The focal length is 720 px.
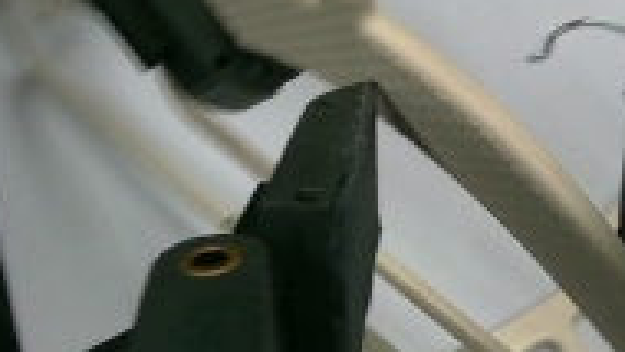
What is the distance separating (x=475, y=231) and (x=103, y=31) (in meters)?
0.184

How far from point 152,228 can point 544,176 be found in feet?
0.623

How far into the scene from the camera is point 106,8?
0.475 feet

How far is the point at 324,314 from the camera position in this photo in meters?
0.076

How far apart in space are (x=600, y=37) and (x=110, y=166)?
203 mm

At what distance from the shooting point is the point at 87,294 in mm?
251

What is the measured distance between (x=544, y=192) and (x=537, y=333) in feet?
0.455

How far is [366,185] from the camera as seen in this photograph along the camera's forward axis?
3.49 inches

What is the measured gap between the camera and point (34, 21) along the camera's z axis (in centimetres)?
33.1

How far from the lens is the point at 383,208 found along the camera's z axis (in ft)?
0.835

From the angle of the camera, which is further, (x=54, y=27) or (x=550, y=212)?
(x=54, y=27)

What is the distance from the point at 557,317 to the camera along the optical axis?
8.65 inches

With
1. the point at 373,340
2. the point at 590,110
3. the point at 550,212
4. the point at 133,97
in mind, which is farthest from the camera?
the point at 133,97

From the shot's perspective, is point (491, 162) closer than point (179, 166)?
Yes

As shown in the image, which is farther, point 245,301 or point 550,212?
point 550,212

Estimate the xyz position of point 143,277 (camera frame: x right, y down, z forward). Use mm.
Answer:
(-53, 32, 252)

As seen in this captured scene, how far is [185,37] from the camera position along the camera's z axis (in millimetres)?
141

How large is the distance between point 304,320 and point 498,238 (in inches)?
6.98

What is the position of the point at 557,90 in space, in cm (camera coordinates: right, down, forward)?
(9.9, -3.4, 27.5)

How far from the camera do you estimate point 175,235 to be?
259 mm

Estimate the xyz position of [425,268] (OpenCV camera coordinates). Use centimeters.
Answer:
(3.8, 3.0, 23.9)

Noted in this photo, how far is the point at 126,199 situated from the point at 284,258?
205 mm

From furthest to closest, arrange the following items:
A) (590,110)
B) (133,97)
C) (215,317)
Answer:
(133,97) > (590,110) > (215,317)
